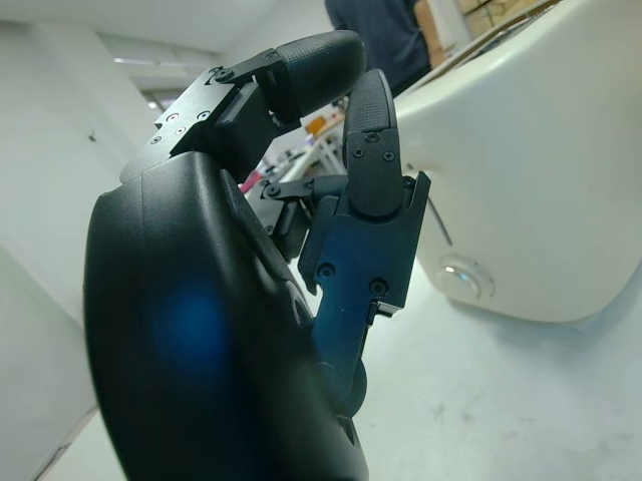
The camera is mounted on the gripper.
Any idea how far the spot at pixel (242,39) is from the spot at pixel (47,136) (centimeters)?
258.8 cm
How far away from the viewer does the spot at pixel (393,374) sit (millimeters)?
227 mm
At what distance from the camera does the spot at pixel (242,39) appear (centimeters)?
358.1 cm
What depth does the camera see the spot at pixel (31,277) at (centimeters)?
157.1 cm
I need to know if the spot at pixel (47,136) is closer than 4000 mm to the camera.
yes
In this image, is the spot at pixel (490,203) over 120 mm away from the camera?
yes
